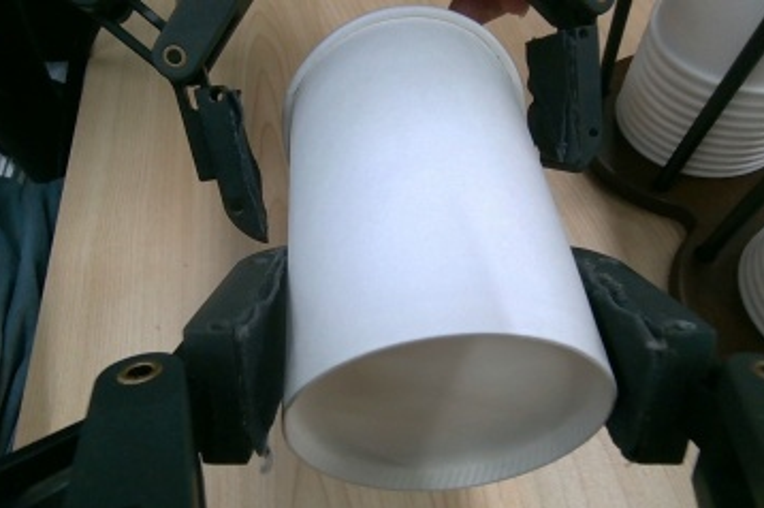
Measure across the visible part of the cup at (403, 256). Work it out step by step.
Real size: about 5.2 cm
Endpoints: (288, 293), (556, 208)
Size in the image = sqrt((556 - 288)^2 + (293 - 208)^2) = 281 px
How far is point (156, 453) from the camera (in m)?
0.053
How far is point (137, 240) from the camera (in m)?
0.245
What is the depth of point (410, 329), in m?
0.064
